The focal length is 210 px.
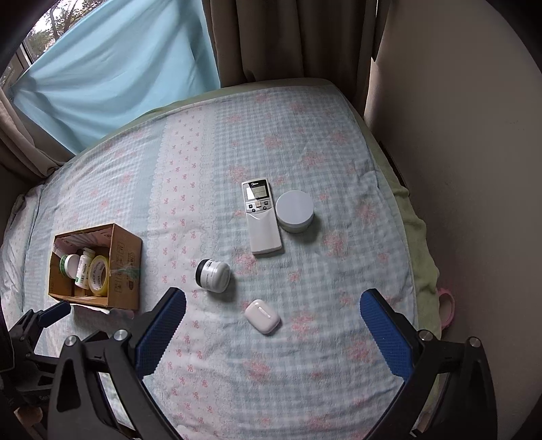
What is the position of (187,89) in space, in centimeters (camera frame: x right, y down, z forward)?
(-39.4, -67.3, 75.6)

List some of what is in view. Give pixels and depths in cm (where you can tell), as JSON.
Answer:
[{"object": "wall", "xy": [457, 169]}, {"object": "checked blanket", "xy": [305, 372], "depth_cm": 28.6}, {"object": "white remote", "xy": [261, 216], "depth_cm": 38.9}, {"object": "cardboard box", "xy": [126, 257], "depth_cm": 35.4}, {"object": "white earbud case", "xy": [262, 316], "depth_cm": 32.6}, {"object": "round lidded jar", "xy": [294, 210], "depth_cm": 36.1}]

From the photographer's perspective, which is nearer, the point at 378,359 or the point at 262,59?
the point at 378,359

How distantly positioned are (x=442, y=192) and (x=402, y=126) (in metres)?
0.260

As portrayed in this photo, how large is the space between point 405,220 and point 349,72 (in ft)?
1.921

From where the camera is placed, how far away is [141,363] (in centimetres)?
5.9

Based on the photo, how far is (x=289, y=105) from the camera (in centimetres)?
51.4

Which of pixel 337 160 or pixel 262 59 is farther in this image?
pixel 262 59

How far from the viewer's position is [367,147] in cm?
42.9

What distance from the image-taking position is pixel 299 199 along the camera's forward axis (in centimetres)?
36.8

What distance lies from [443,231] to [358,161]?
12.47 inches

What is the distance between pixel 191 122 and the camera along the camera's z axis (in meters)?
0.539

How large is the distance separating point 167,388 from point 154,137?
2.254ft

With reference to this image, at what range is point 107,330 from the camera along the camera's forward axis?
0.340 metres

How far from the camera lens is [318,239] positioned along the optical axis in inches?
14.72

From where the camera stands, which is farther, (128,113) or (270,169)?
(128,113)

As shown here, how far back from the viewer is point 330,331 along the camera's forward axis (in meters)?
0.310

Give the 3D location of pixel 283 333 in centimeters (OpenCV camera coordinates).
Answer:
(2.2, 17.4, 32.2)
